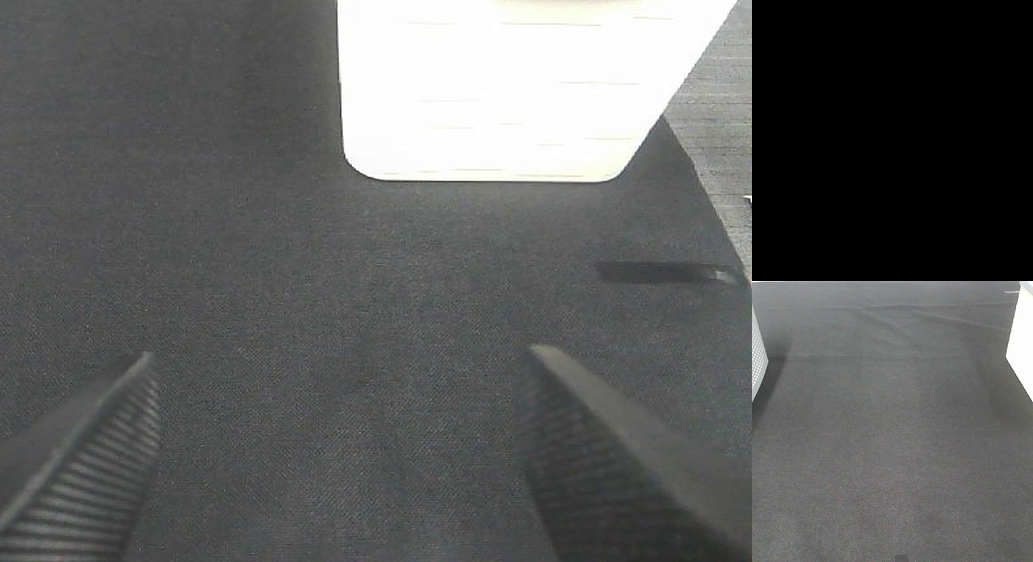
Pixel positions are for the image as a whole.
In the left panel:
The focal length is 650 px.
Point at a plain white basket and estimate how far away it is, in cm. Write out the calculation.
Location: (504, 82)
Endpoints: (339, 60), (696, 60)
Size in pixels = 696 − 339 = 357 px
Real size ≈ 21.2 cm
Depth = focal length × real size / size in pixels = 650 × 21.2 / 357 = 38.6 cm
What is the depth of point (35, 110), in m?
0.515
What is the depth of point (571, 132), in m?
0.437
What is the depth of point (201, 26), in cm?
59.4
